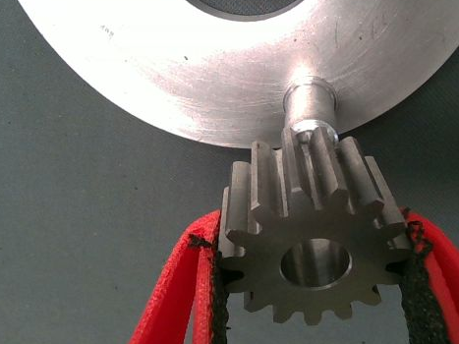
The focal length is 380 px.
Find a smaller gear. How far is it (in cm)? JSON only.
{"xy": [314, 227], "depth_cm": 7.5}
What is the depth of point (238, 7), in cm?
11.3
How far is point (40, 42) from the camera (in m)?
0.122
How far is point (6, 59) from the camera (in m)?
0.125
